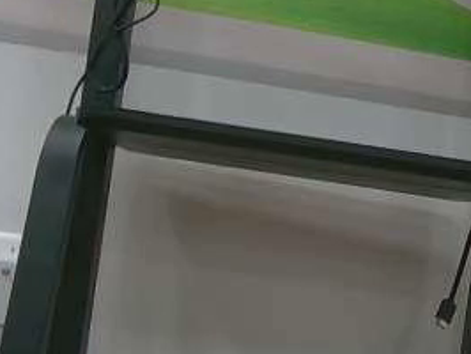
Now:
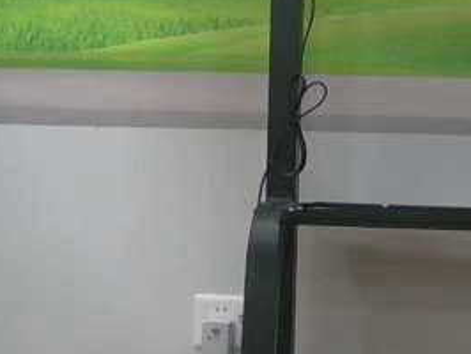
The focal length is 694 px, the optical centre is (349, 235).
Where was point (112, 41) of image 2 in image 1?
out of view
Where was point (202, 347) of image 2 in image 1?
out of view
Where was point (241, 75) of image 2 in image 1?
out of view
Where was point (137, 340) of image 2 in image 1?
out of view
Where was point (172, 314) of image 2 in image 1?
out of view
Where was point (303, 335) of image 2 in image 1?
[111, 289]
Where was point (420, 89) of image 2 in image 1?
[269, 37]
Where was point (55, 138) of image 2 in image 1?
out of view
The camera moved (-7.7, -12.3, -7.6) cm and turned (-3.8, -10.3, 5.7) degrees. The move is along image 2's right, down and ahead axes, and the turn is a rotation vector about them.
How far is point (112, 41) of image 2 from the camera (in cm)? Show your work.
In image 1: out of view, so can't triangulate
Depth by eye ≈ 105.0 cm
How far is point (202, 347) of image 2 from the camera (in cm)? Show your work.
In image 1: out of view, so can't triangulate
Depth by eye ≈ 106.7 cm
